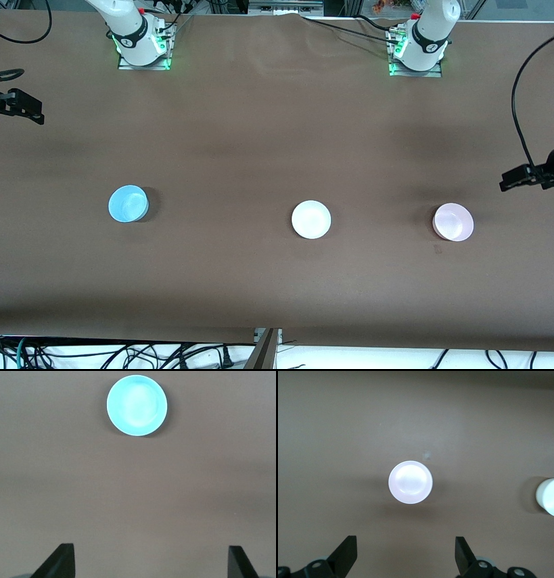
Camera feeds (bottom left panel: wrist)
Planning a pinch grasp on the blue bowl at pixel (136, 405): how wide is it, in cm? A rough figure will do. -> Roughly 12 cm.
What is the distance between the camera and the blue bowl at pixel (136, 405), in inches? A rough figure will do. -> It's about 22 in away.
